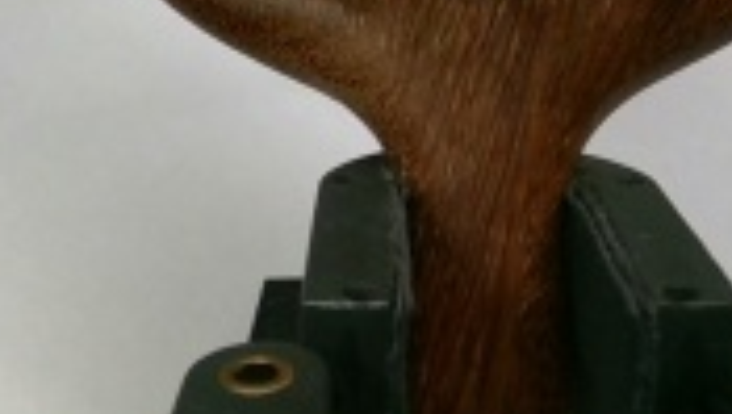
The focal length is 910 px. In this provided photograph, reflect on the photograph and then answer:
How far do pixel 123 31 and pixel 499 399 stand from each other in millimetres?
265

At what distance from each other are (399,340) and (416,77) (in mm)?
24

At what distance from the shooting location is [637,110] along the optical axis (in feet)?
0.905

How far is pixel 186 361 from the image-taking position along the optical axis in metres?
0.231

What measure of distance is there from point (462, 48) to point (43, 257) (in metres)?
0.202

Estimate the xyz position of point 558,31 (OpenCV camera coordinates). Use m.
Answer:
(0.017, -0.015, 0.079)

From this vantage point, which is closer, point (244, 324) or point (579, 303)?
point (579, 303)

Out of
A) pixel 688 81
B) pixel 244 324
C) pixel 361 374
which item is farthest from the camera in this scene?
pixel 688 81

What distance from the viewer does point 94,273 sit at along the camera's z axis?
0.250 metres

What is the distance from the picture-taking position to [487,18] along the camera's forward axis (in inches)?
3.11

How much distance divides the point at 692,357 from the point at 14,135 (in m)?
0.258

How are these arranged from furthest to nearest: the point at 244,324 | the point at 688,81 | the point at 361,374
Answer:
the point at 688,81 > the point at 244,324 > the point at 361,374

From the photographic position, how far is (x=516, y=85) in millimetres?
79

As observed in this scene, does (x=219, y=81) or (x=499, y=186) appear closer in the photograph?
(x=499, y=186)

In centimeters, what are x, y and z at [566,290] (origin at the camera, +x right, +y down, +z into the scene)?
(1.9, 0.8, 8.4)

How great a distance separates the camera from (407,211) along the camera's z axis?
0.082m

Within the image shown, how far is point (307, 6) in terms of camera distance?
0.081m

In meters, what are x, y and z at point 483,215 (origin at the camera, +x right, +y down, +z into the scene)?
(0.011, 0.001, 0.081)

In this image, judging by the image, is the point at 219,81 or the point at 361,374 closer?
the point at 361,374

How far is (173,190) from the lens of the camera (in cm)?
26.7

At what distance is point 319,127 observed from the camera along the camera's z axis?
0.279m

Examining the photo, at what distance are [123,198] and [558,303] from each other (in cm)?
20.3

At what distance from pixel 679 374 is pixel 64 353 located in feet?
0.641
